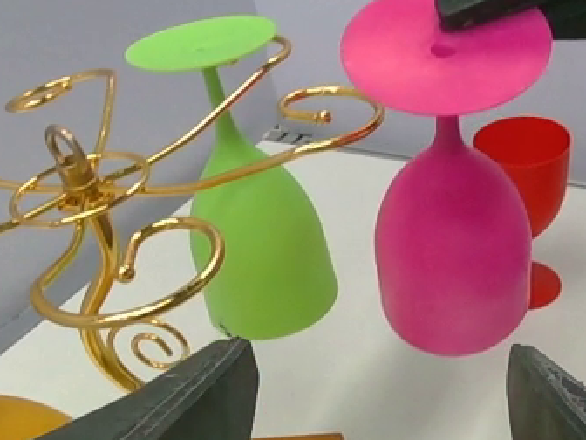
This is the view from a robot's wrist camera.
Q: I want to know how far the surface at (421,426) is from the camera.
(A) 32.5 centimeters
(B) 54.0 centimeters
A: B
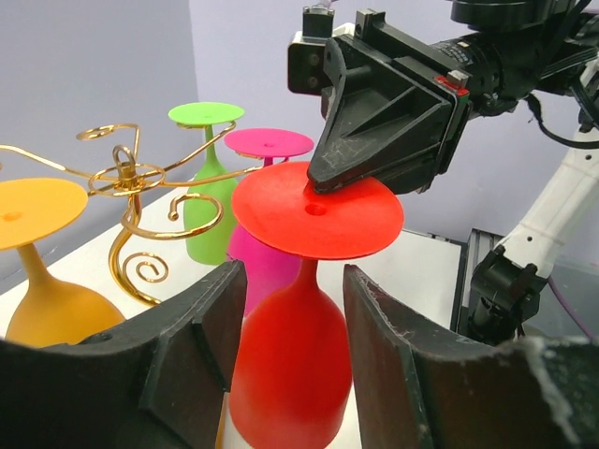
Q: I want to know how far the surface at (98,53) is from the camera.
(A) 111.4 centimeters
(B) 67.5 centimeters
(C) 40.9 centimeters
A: B
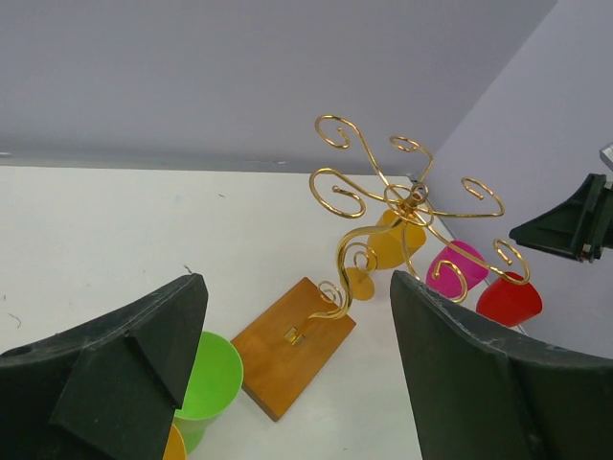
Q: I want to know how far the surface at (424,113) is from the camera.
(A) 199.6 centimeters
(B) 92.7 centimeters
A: B
